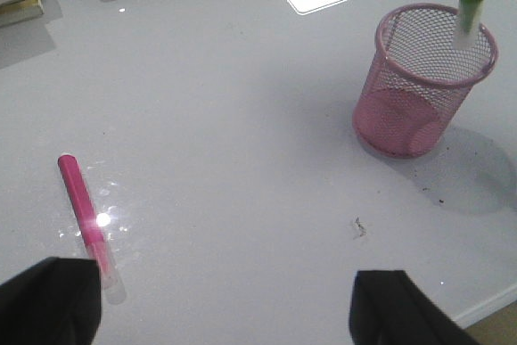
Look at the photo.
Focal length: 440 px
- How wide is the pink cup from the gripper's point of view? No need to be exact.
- 0.08 meters.
